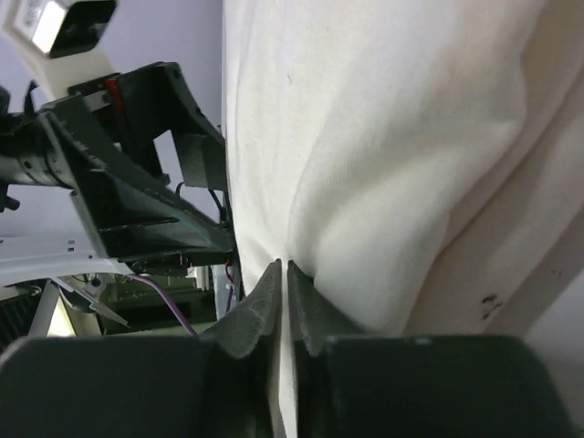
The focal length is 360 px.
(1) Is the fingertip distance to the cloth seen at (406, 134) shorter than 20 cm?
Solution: yep
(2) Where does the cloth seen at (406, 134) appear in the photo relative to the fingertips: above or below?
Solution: above
